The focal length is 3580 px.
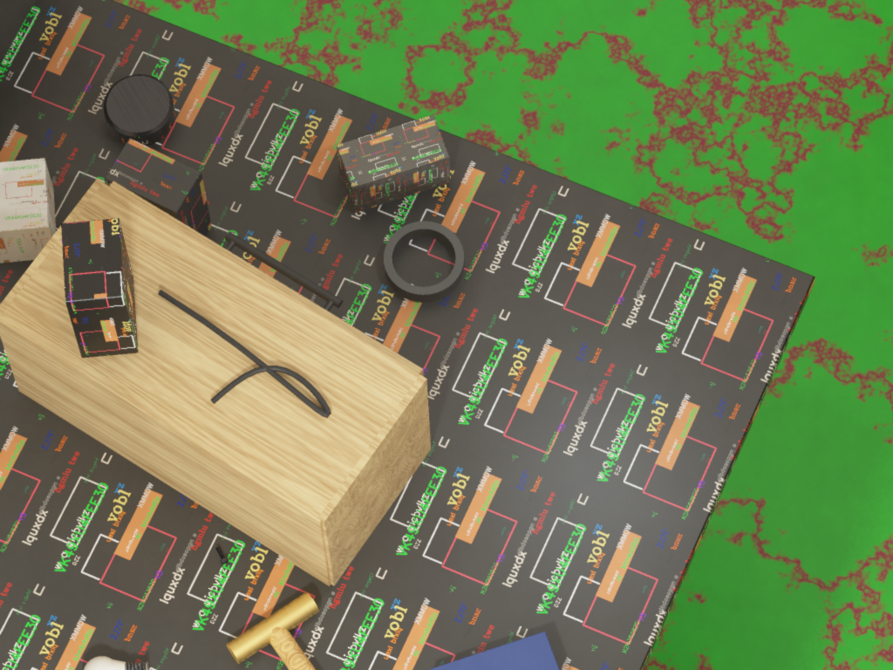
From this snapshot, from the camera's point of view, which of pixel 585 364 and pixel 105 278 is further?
pixel 585 364

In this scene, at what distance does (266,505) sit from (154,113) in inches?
23.05

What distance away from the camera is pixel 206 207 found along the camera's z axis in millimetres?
4268

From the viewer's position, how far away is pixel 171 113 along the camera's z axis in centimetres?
435.2

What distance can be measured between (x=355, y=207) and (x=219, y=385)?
39.7 centimetres

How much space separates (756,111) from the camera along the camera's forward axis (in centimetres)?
516.1

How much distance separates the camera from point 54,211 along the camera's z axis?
4332mm

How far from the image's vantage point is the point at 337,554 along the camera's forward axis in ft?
13.373

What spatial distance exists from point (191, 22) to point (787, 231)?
922 mm

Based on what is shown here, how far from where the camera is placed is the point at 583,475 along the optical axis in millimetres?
4194

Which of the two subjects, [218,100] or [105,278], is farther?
[218,100]

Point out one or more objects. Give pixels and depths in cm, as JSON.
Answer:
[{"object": "box", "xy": [393, 163], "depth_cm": 427.3}]

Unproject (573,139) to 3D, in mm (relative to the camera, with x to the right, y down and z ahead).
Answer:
(182, -281, 5149)

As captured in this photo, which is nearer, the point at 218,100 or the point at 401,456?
the point at 401,456

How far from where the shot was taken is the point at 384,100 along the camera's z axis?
517.9 centimetres

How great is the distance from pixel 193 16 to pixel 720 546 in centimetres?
111.3

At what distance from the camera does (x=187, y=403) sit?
4.002 metres

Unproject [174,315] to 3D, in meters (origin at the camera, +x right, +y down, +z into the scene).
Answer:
(-0.307, -0.022, 4.044)
